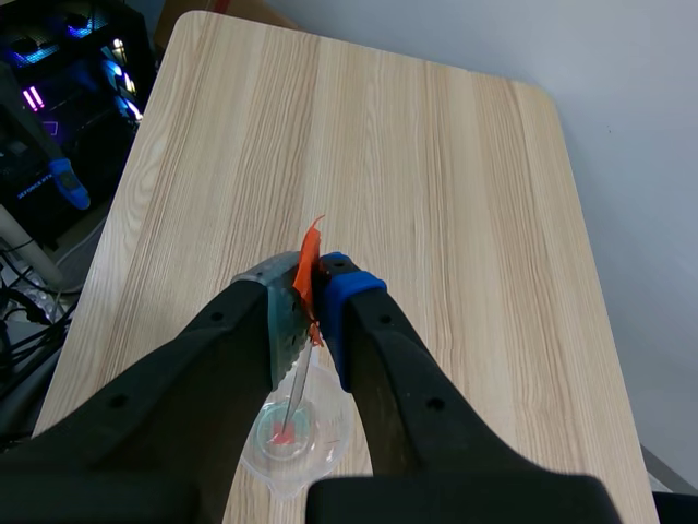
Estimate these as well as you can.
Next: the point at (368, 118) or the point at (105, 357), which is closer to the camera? Looks like the point at (105, 357).
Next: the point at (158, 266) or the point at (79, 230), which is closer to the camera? Looks like the point at (158, 266).
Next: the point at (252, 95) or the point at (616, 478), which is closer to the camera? Looks like the point at (616, 478).
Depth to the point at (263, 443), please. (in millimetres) I'd estimate 389 millimetres.
